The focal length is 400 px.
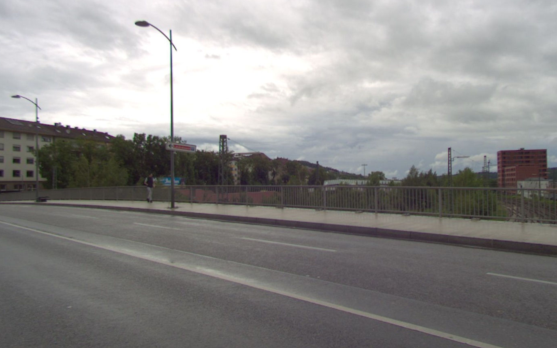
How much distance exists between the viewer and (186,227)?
44.1ft

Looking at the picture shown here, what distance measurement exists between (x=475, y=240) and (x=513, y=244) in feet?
2.64

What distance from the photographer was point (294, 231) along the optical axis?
11.6m

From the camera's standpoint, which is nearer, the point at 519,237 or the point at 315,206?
the point at 519,237

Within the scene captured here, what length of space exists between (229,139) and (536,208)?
82.6ft

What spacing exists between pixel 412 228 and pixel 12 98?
35.8 meters

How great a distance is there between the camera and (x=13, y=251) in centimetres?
911

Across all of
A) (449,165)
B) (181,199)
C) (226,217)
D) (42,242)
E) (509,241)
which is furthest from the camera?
(449,165)

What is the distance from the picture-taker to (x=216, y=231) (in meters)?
11.7

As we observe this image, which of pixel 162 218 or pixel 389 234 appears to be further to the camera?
pixel 162 218

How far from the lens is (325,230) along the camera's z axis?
1225cm

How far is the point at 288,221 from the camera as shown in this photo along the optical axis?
13459mm

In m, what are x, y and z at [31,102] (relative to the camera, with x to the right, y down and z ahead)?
(-20.81, -5.86, 35.90)

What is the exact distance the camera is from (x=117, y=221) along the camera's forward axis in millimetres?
15502

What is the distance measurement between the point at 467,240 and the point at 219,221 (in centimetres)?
965

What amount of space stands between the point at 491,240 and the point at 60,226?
1281 centimetres

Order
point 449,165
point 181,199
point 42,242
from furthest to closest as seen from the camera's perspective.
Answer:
1. point 449,165
2. point 181,199
3. point 42,242

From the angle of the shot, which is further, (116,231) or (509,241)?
(116,231)

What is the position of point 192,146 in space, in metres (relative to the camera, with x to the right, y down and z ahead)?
(-4.27, -1.33, 20.63)

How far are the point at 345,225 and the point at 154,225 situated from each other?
6264 mm

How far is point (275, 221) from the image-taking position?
1387 centimetres

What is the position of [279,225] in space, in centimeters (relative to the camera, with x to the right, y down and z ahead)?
(4, 170, 1365)

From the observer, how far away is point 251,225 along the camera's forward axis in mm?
13646
